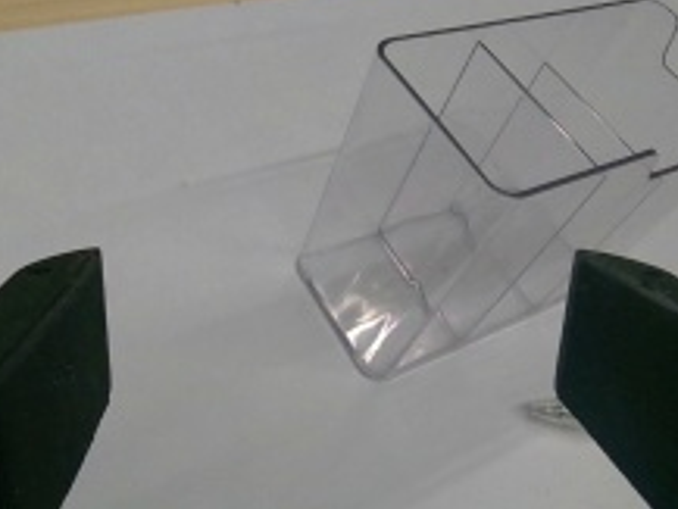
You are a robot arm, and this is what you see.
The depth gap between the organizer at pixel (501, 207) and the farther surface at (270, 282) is 0.085 meters.
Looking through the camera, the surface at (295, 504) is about 0.209 meters away.
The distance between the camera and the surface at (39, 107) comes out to 0.279 meters.
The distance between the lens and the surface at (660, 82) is 0.253 meters.
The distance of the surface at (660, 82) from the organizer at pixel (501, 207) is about 0.120 meters.
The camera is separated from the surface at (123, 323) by 0.230 meters.
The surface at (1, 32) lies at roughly 0.299 meters from the camera.
